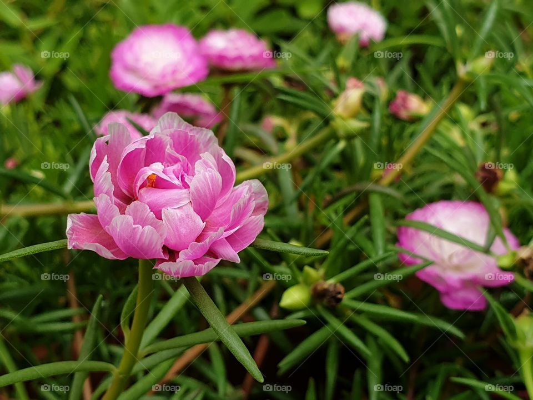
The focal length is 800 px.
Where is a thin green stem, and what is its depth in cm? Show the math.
Position in the image: (287, 155)
Endpoints: (237, 180), (334, 130)
Size in pixels = sqrt((334 - 237)**2 + (180 - 130)**2) = 109 px
True size ~ 3.0 cm
Distance = focal length * true size / size in pixels = 800 * 3.0 / 109 = 22.0 cm
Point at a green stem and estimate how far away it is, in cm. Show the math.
Position in the image: (426, 132)
Endpoints: (385, 185), (464, 81)
Size in pixels = sqrt((464 - 385)**2 + (185 - 81)**2) = 131 px
True size ~ 3.5 cm
Distance = focal length * true size / size in pixels = 800 * 3.5 / 131 = 21.4 cm
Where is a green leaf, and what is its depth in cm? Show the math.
Position in the image: (214, 337)
Endpoints: (144, 348), (303, 320)
Size in pixels = sqrt((303 - 144)**2 + (348 - 320)**2) = 161 px
True size ~ 3.1 cm
Distance = focal length * true size / size in pixels = 800 * 3.1 / 161 = 15.4 cm
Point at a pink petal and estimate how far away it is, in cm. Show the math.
Position in the image: (91, 236)
Endpoints: (66, 220), (124, 259)
Size in pixels = sqrt((124 - 66)**2 + (259 - 220)**2) = 70 px
True size ~ 1.2 cm
Distance = focal length * true size / size in pixels = 800 * 1.2 / 70 = 13.7 cm
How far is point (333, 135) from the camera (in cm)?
21.6
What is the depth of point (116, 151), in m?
0.146
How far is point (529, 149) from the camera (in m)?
0.232
